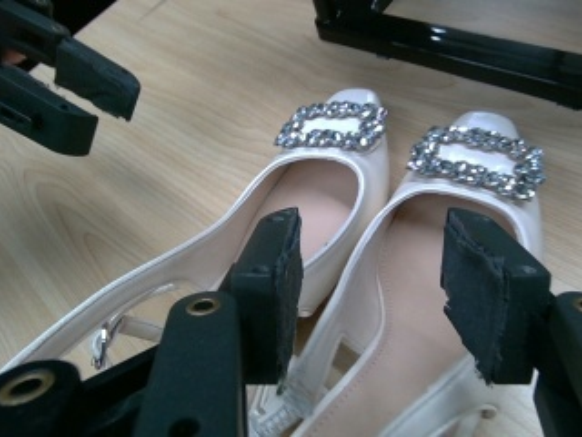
From the camera's perspective, is 'to the left of the shoe at (386, 332)' a wrong description of where the rhinestone buckle at (517, 186) is?
yes
Project the centers of the rhinestone buckle at (517, 186) and the shoe at (386, 332) onto the image's horizontal axis. Which end of the resulting interval, left or right, comes from the rhinestone buckle at (517, 186)?
right
